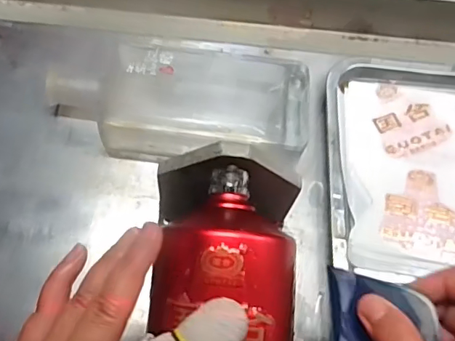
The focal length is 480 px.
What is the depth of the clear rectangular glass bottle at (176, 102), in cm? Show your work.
Edge pixels: (46, 96), (309, 102)
True span ≈ 23.4 cm
Apparent span = √((309 − 46)² + (102 − 96)²) = 263 px
Distance = focal length × true span ÷ apparent span = 480 × 23.4 ÷ 263 = 42.7 cm
